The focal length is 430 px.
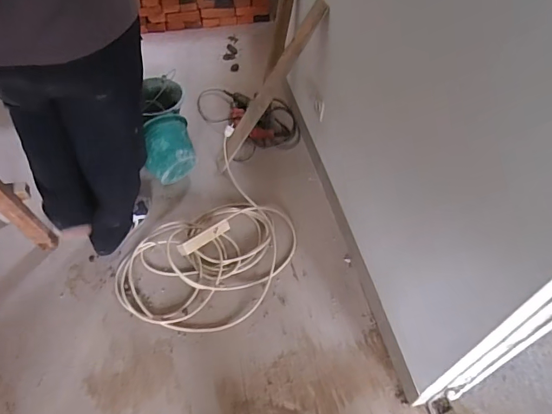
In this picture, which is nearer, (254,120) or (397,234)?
(397,234)

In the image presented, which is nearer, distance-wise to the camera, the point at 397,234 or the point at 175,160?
the point at 397,234

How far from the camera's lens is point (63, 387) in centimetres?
117.0

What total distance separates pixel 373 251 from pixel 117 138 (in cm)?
77.5

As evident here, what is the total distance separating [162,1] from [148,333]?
1.698m

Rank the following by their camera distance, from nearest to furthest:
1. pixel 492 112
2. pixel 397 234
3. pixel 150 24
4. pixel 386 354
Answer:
pixel 492 112
pixel 397 234
pixel 386 354
pixel 150 24

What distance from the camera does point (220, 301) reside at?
1.357 m

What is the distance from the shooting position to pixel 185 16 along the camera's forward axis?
7.389 ft

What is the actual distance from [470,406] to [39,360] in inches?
48.57

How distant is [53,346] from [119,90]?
0.794m

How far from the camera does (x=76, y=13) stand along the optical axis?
76.9cm

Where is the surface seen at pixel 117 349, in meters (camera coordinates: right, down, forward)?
(-0.473, 0.425, 1.248)

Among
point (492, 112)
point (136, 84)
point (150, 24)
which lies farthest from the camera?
point (150, 24)

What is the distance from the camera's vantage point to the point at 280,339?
130.6 cm

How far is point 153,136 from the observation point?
4.960 feet

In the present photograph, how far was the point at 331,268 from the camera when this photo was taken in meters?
1.466

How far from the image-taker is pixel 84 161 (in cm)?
113.1

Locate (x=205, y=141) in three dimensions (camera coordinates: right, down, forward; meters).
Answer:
(-0.335, -0.308, 2.000)

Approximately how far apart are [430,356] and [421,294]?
157 millimetres

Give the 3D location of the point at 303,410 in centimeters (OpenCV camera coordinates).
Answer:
(7.3, 55.8, 118.7)

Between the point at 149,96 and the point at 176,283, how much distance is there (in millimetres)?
821

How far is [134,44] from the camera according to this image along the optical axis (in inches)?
37.21

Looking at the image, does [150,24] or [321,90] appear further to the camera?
[150,24]
